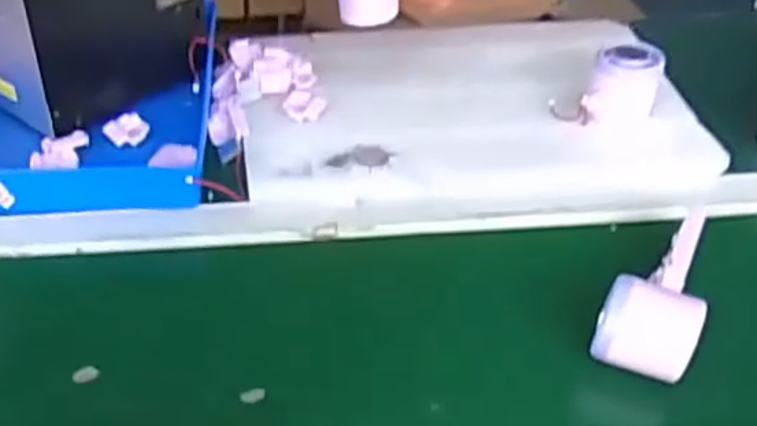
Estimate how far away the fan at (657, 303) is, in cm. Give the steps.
Edges: (699, 207), (645, 377)
Physical size ~ 11.9 cm
Apparent size = sqrt((699 - 645)**2 + (377 - 207)**2) = 178 px
Focal length ~ 820 px
Depth = focal length * physical size / apparent size = 820 * 11.9 / 178 = 54.8 cm
